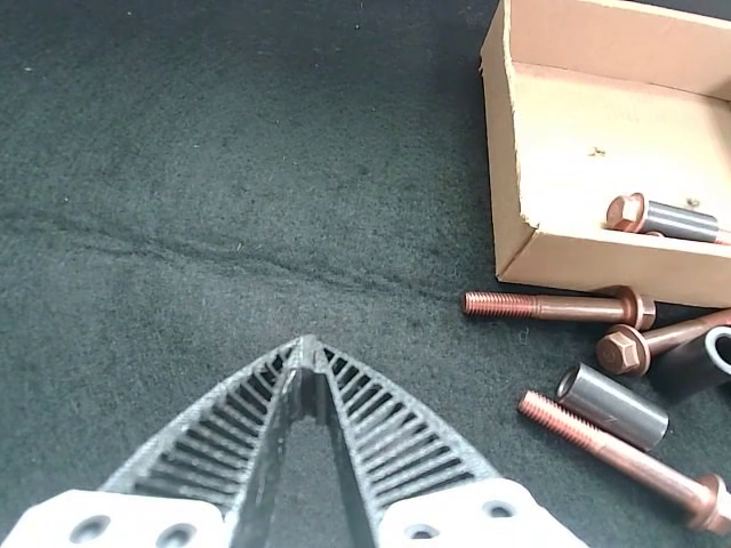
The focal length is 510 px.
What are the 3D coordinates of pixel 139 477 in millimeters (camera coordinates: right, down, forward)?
(-36, 33, 83)

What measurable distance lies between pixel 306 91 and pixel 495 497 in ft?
0.775

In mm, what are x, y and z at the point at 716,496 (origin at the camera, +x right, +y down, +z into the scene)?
(110, 70, 162)

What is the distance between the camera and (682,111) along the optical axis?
0.281m

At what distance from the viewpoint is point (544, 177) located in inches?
9.71

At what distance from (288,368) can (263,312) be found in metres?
0.087

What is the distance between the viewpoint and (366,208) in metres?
0.231

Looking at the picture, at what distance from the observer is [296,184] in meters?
0.235

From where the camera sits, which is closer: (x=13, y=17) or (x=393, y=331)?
(x=393, y=331)

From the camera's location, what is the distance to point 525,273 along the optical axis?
0.205 m

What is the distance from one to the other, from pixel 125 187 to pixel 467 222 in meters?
0.152

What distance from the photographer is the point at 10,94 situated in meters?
0.254

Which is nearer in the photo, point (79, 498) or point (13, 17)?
point (79, 498)

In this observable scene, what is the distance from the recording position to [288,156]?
0.801 feet

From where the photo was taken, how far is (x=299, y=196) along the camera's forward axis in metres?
0.231

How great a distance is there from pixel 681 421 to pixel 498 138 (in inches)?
5.29

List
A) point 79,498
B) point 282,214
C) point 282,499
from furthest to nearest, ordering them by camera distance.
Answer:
point 282,214 > point 282,499 > point 79,498

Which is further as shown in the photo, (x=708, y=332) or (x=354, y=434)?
(x=708, y=332)

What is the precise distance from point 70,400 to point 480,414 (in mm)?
142

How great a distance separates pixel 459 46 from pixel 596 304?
17.8 cm

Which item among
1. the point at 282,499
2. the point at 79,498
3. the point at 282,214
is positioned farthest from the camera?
the point at 282,214

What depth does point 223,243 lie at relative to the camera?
0.215 meters

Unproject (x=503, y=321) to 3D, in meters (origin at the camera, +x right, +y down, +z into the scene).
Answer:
(0.054, 0.019, 0.204)
